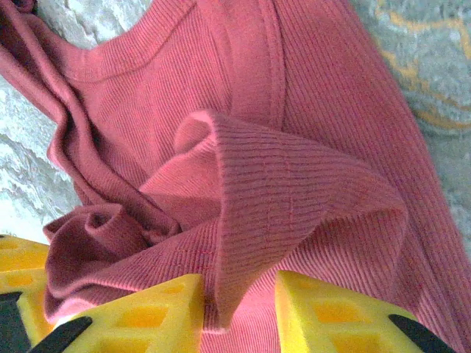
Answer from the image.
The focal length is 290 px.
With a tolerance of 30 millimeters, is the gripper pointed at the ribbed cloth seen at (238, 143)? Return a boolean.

false

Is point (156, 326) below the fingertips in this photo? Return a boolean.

true

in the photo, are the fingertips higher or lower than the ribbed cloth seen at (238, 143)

lower

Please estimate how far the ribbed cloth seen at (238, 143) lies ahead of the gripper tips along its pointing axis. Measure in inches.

0.3

